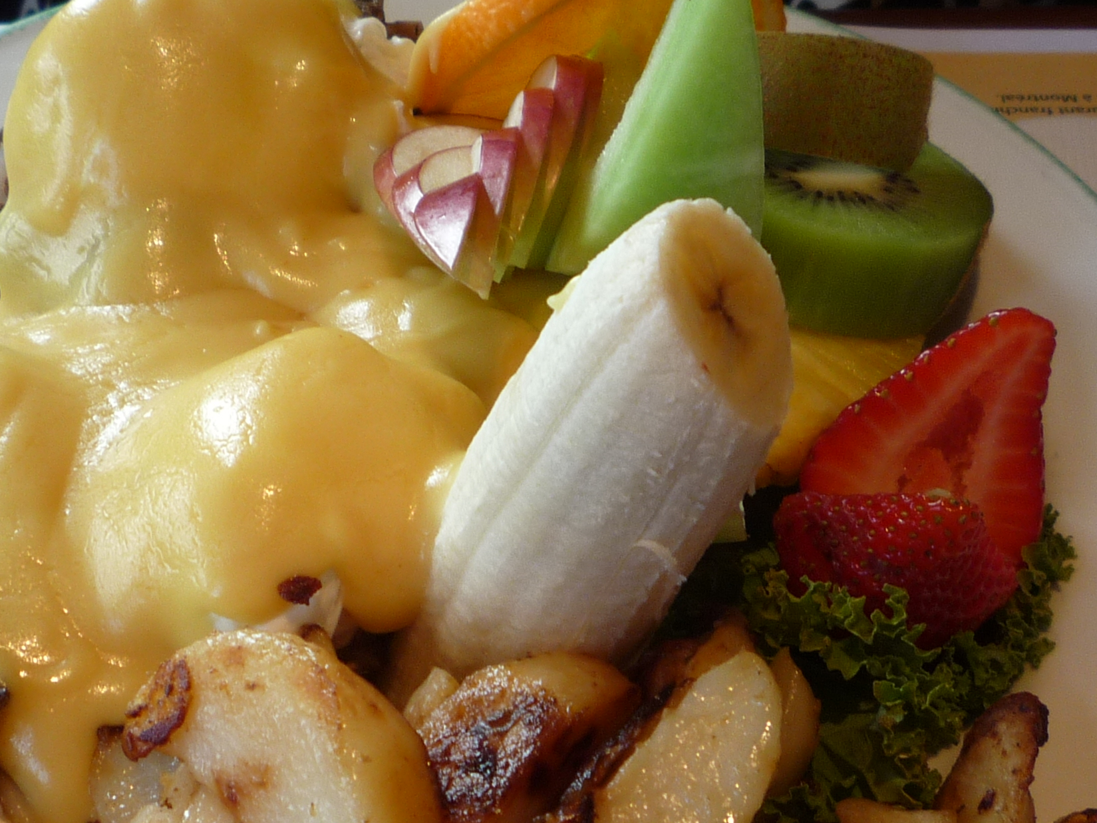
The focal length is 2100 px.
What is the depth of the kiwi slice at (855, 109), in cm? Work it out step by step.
Edge pixels: (762, 98), (931, 98)
Actual size ≈ 3.0 cm
Size in the image = 931 - 762 = 169 px
Depth = focal length × actual size / size in the image = 2100 × 3.0 / 169 = 37.3 cm
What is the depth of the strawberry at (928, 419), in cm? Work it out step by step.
Edge pixels: (801, 470), (1044, 470)
Actual size ≈ 3.8 cm
Size in the image = 1044 - 801 = 243 px
Depth = focal length × actual size / size in the image = 2100 × 3.8 / 243 = 32.8 cm
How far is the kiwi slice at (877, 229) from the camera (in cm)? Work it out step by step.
Edge pixels: (759, 237), (984, 237)
Actual size ≈ 3.8 cm
Size in the image = 984 - 759 = 225 px
Depth = focal length × actual size / size in the image = 2100 × 3.8 / 225 = 35.5 cm
